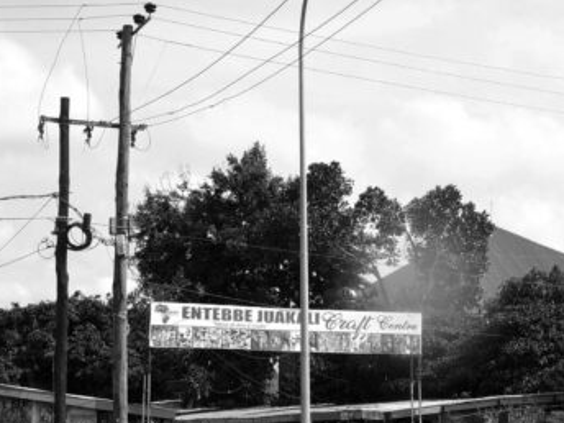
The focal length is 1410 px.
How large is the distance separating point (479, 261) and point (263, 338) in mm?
21612

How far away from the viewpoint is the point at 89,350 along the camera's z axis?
57.1 m

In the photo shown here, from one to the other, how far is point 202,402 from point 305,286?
29.8 meters

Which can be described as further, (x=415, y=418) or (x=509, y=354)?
(x=509, y=354)

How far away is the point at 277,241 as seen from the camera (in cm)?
5563

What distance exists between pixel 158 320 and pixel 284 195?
26137 millimetres

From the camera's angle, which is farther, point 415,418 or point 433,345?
point 433,345

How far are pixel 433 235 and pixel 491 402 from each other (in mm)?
21447

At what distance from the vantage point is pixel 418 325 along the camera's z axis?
3334 cm

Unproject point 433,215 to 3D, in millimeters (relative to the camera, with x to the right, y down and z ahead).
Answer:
(5772, 151, 53369)

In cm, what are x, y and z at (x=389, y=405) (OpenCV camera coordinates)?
(262, 476, 3426)

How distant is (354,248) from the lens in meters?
54.4

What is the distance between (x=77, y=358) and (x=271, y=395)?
819cm

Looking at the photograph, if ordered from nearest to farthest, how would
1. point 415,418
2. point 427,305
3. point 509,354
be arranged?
point 415,418, point 509,354, point 427,305

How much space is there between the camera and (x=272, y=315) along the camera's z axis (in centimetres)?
3266

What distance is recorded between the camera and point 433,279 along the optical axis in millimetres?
52652

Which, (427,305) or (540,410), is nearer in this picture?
(540,410)

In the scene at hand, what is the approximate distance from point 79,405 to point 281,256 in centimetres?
2137

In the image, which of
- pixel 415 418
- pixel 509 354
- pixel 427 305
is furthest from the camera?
pixel 427 305

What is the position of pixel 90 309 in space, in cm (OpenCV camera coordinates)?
(-798, 410, 5984)

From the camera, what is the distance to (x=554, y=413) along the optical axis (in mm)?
32229

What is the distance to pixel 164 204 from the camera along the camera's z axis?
195ft

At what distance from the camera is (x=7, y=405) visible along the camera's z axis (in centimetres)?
3395
